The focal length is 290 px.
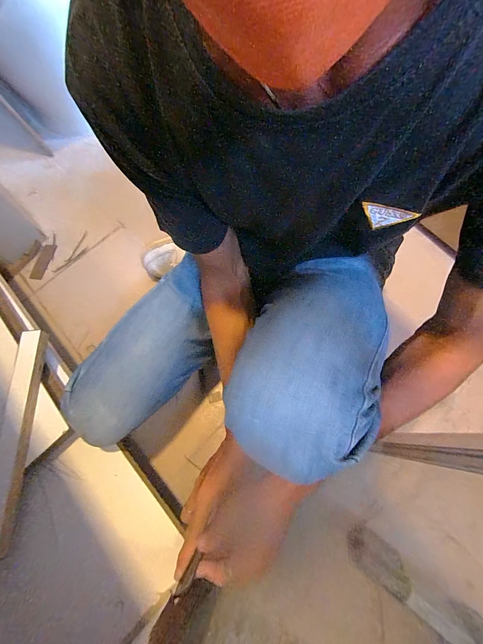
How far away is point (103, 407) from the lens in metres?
0.40

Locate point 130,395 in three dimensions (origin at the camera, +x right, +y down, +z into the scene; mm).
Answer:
(-161, 105, 413)

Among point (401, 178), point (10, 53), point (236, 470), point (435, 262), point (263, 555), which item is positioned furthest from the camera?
point (10, 53)

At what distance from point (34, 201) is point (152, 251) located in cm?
57.9

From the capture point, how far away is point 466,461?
0.20 metres

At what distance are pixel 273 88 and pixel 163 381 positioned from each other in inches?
15.36

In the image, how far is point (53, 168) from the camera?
0.98 metres

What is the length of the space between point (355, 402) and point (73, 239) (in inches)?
35.76

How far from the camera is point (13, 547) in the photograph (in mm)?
404

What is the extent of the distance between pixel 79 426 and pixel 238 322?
0.27 m

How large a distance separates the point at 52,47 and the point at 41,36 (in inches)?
1.58

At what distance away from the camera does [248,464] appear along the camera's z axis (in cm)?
35.0

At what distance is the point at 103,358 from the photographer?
1.392 ft

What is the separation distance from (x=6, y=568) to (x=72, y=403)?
0.747 ft

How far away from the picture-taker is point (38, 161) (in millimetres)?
963

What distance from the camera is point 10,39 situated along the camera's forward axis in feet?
2.93

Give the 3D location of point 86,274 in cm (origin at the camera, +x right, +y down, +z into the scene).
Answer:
(-44.7, -13.6, 81.0)

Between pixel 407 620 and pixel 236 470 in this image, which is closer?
pixel 236 470

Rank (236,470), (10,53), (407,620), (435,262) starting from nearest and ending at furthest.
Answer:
1. (236,470)
2. (407,620)
3. (435,262)
4. (10,53)

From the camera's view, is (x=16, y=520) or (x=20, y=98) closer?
(x=16, y=520)

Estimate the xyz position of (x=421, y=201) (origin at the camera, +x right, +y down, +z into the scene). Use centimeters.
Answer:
(16.5, -11.1, 26.4)

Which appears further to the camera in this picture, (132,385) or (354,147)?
(132,385)

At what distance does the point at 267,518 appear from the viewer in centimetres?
31.8
